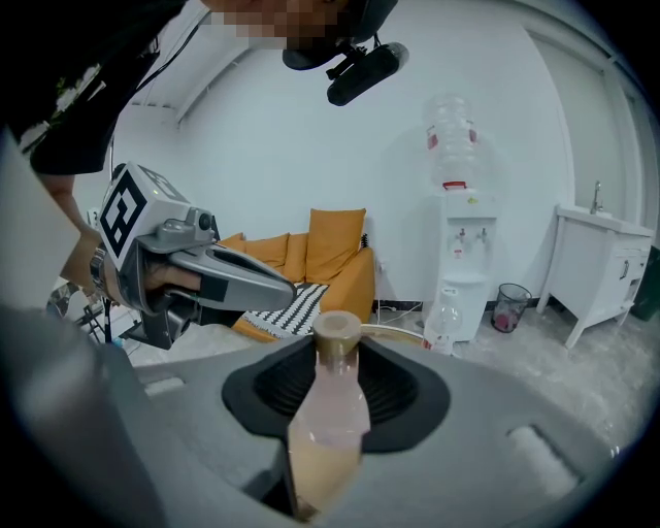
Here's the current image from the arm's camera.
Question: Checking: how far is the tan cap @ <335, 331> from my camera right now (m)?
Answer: 0.097 meters

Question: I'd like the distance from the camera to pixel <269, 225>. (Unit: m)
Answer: 1.362 meters

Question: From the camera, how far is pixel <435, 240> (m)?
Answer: 0.693 meters

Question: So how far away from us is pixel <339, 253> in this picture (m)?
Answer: 0.937 meters

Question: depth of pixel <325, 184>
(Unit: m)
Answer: 1.039 meters

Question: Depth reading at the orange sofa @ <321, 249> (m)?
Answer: 1.005 meters

